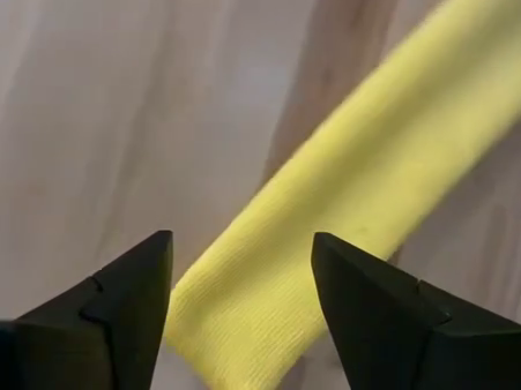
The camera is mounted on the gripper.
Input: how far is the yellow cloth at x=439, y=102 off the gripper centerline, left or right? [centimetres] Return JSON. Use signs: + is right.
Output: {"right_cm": 11.0}
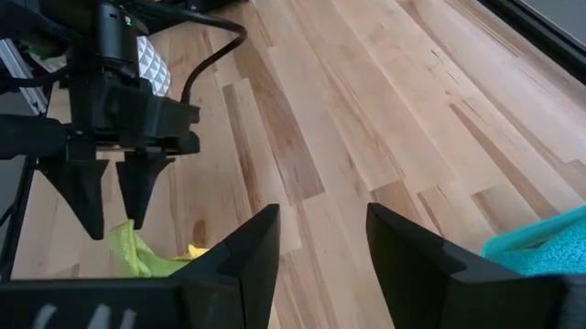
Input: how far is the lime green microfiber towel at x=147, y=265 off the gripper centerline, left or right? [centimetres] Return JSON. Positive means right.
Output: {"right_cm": -16.5}
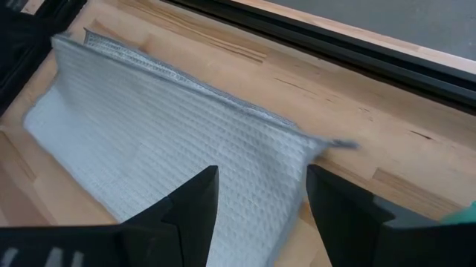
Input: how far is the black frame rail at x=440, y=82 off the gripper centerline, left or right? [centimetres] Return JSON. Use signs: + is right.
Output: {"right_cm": 14.3}
